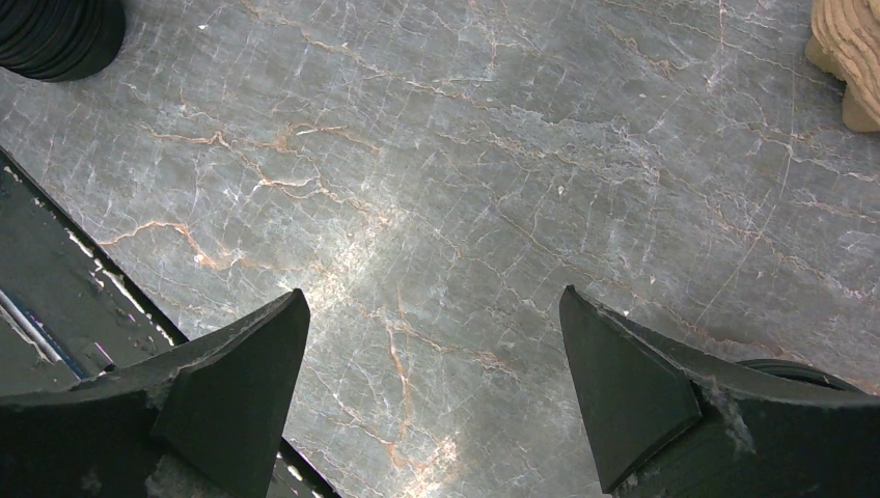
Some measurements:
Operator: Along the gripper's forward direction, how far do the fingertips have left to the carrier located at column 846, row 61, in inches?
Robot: 4.9 inches.
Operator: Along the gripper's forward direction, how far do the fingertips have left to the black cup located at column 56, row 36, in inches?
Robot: 7.7 inches.
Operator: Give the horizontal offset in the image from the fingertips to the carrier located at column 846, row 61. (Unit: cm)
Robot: Around 19.7 centimeters to the right.
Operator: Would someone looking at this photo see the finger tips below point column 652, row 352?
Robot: No.
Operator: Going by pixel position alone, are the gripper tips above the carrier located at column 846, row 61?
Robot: No.
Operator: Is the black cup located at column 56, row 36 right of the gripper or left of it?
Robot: Confirmed: left.
